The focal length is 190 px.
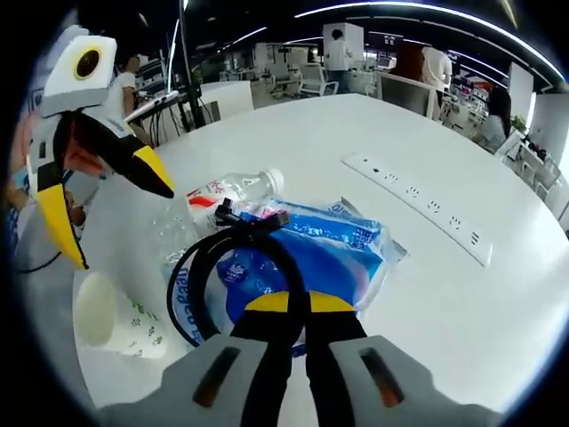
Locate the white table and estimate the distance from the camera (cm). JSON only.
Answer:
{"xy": [293, 133], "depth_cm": 40.8}

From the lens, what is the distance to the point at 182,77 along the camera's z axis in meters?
0.467

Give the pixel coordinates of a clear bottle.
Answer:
(232, 189)

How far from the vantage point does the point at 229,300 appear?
0.135 m

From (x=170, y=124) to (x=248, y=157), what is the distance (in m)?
1.535

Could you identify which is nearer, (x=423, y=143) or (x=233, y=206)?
(x=233, y=206)

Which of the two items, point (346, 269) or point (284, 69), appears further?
point (284, 69)

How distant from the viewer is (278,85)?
4.024 metres

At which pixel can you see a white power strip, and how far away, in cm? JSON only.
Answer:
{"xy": [418, 205], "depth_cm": 22.6}

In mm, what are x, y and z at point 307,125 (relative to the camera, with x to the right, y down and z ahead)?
(33, -207, 442)

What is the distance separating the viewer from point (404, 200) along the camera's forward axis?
234mm

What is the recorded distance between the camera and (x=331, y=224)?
0.552ft

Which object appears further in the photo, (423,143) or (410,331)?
(423,143)

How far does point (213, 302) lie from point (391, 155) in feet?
1.221

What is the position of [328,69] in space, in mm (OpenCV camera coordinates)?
(570, -2280, 2457)

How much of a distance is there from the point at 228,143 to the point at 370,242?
37.6 cm

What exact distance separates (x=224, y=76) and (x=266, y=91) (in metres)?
1.321

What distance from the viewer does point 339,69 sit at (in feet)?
8.168

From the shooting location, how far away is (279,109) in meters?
0.576

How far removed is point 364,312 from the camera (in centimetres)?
13.8

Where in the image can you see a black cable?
(205, 267)

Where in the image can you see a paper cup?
(111, 318)
